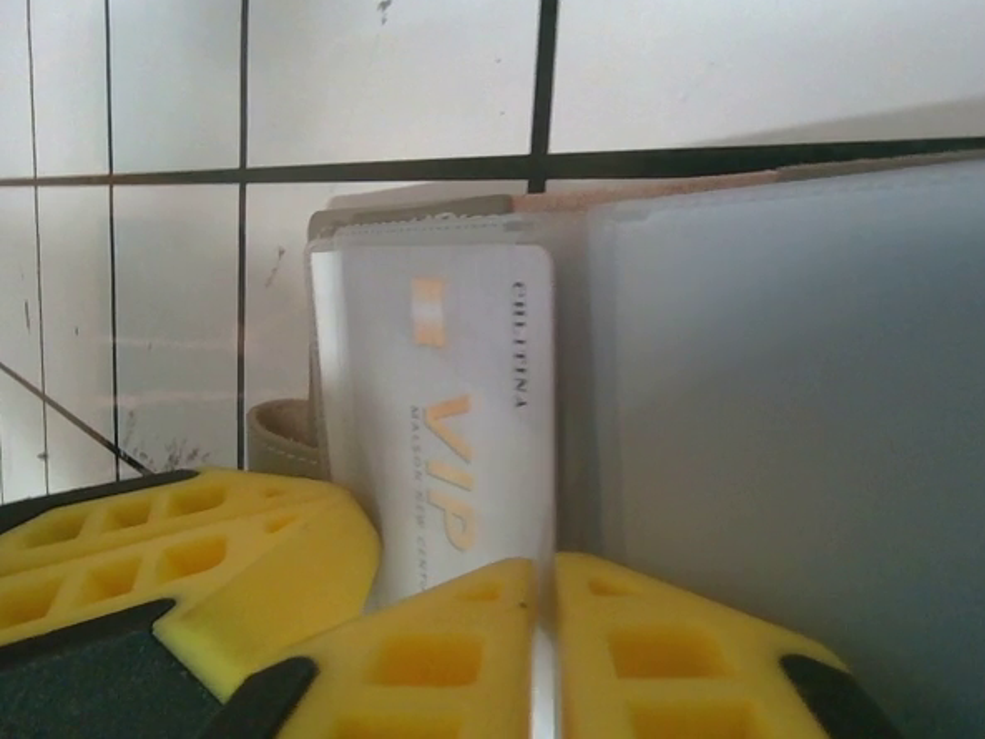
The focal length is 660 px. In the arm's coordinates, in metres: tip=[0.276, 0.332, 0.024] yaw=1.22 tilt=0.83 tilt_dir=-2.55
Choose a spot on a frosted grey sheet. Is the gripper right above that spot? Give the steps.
Frosted grey sheet: at (828, 374)
Spot straight below the gripper: (593, 567)
Error right in the image ≈ 0.038 m
Error up in the image ≈ 0.031 m
Image right, in the arm's axes = (cos(yaw), sin(yaw)) = (cos(1.22), sin(1.22)) = (0.344, 0.939)
Image up, in the arm's axes = (-sin(yaw), cos(yaw)) = (-0.939, 0.344)
Move = error right · image right + error up · image up = 0.038 · (0.344, 0.939) + 0.031 · (-0.939, 0.344) = (-0.016, 0.046) m
New position = tip + move = (0.276, 0.332) + (-0.016, 0.046) = (0.260, 0.378) m
Distance to move = √((-0.016)² + 0.046²) = 0.049 m
Lined up (within 0.02 m)? 0.049 ≥ 0.02, so no
